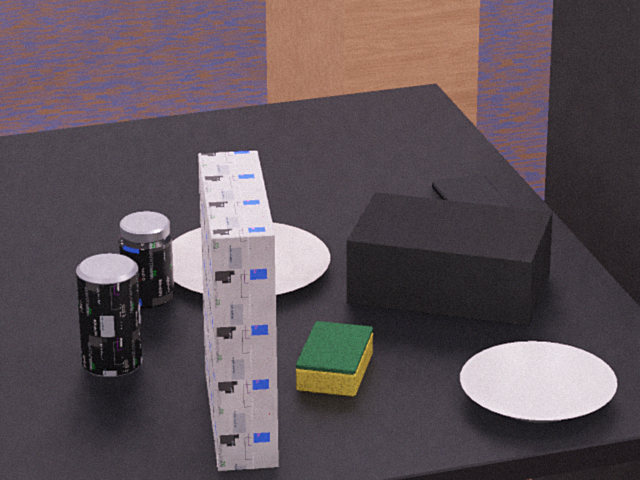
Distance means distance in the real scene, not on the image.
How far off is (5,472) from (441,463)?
0.440 meters

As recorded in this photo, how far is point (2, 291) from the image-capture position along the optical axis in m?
2.572

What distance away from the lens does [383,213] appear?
256.5cm

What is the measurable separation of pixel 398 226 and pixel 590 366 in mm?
299

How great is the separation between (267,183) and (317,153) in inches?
4.45

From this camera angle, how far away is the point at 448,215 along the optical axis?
2560 mm

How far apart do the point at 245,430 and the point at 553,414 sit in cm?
33.6

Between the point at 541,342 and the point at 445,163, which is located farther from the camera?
the point at 445,163

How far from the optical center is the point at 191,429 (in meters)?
2.294

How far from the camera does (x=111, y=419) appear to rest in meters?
2.313

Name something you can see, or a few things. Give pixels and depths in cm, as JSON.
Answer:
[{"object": "plate", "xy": [538, 381], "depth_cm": 237.1}, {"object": "can", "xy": [109, 315], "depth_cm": 235.1}]

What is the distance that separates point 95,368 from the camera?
2.384 m

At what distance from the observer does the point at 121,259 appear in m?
2.375

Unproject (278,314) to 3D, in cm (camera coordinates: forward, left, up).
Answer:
(251.8, 4.7, -8.5)

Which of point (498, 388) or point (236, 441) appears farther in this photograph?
point (498, 388)

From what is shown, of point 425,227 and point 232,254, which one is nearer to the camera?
point 232,254

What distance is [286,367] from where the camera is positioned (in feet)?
7.903

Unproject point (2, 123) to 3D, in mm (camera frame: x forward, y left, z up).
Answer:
(5033, 725, 266)
